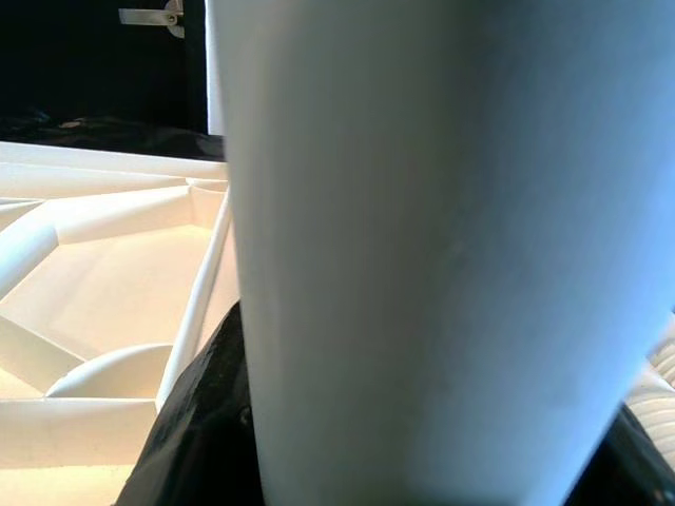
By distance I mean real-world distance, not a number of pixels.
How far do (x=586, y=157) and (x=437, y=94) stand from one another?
0.060ft

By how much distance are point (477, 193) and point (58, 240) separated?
1.054 feet

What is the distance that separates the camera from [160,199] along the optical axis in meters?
0.33

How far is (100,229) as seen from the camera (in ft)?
1.03

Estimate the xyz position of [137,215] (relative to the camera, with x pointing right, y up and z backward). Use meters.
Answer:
(-0.154, 0.024, -0.326)

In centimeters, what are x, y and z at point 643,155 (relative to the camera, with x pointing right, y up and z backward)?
(3.4, 1.0, -4.8)

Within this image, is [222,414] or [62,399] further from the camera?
[62,399]

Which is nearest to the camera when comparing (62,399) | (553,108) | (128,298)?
(553,108)

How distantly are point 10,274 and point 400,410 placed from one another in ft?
0.89

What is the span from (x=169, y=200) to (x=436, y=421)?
1.047ft

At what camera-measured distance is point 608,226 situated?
0.165 ft

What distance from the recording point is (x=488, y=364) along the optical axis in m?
0.06

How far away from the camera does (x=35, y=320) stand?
0.21 meters

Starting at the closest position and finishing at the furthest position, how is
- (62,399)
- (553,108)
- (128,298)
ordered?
(553,108)
(62,399)
(128,298)

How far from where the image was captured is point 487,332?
54mm

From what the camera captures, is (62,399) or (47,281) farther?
(47,281)

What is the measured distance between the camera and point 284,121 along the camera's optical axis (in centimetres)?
5.2

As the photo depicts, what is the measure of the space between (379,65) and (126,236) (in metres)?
0.32

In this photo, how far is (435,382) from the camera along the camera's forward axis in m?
0.06

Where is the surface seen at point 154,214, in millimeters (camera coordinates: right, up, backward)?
(-144, 25, -332)

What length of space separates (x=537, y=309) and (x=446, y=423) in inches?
0.80

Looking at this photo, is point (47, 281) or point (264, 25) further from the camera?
point (47, 281)

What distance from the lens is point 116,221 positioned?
0.32m
